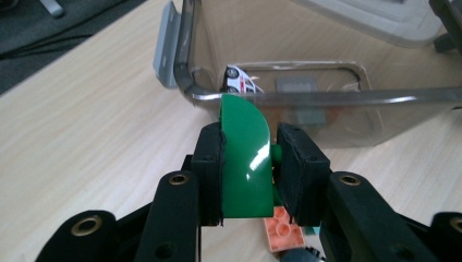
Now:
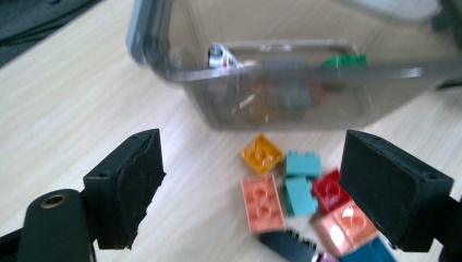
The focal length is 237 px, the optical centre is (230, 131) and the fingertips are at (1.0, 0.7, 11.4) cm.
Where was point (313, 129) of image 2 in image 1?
[327, 146]
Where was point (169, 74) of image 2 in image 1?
[195, 98]
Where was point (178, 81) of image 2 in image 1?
[202, 104]
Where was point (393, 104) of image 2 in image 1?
[404, 123]
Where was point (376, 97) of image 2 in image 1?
[386, 117]
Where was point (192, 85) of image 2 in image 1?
[214, 107]
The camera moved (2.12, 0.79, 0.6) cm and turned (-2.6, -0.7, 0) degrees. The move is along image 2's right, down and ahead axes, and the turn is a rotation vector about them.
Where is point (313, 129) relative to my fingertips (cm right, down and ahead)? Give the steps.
Same point in image 1: (327, 146)
Lens distortion: small
Without the rotation = (327, 146) rotated by (2.6, 0.7, 0) degrees = (330, 135)
Shift in x = 330 − 313 = 17 px
Pixels from centre = 330 − 230 = 100 px
Depth = (focal length × move right − pixels from centre × move ahead) / shift = (237 × 2.12 − 100 × 0.6) / 17 = (502.44 − 60) / 17 = 442.44 / 17 = 26.0 cm
Right of the camera = (x − centre x) × depth / focal length = (313 − 230) × 26.0 / 237 = 9.1 cm
Down from the camera = (y − centre y) × depth / focal length = (129 − 131) × 26.0 / 237 = -0.2 cm
Offset = (right, down, depth) − fingertips = (9.1, -0.2, 26.0) − (1.0, 0.7, 11.4) = (8.1, -0.9, 14.6) cm
Is that point where the fingertips would close? no
